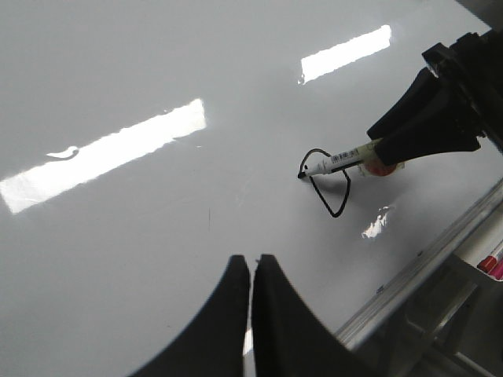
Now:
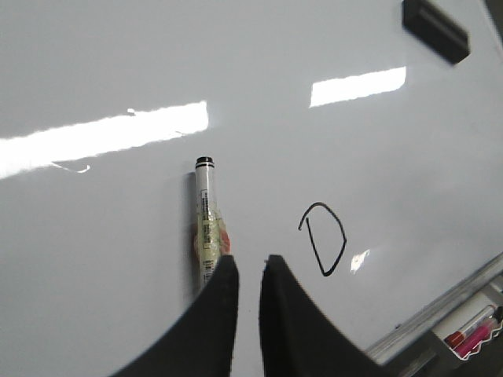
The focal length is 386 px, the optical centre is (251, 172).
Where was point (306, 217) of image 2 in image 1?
[305, 164]
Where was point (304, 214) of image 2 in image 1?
[302, 162]
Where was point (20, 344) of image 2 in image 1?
[41, 329]
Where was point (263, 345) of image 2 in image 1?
on the gripper
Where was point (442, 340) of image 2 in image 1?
[475, 267]
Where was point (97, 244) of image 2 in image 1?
[98, 224]
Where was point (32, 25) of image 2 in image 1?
out of view
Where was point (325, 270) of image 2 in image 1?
[334, 212]
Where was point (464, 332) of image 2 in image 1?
[495, 255]
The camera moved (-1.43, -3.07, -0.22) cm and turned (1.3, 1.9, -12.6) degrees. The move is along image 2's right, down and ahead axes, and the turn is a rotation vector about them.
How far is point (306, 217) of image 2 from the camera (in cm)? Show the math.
In image 1: (305, 164)
Lens distortion: small
With the camera's turn undone = (305, 164) rotated by (-1.3, -1.9, 12.6) degrees = (292, 183)
Disparity in y = 183 - 217 = -34 px
Pixels from centre = 183 - 172 = 11 px
Depth = (focal length * move down - pixels from centre * move ahead) / disparity = (386 * (-3.07) - 11 * (-0.22)) / (-34) = (-1185.02 - (-2.42)) / (-34) = -1182.6 / (-34) = 34.8 cm
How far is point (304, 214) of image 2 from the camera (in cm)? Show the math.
In image 1: (302, 162)
Lens distortion: small
With the camera's turn undone = (302, 162) rotated by (-1.3, -1.9, 12.6) degrees = (289, 181)
Disparity in y = 181 - 214 = -33 px
Pixels from centre = 181 - 172 = 9 px
Depth = (focal length * move down - pixels from centre * move ahead) / disparity = (386 * (-3.07) - 9 * (-0.22)) / (-33) = (-1185.02 - (-1.98)) / (-33) = -1183.04 / (-33) = 35.8 cm
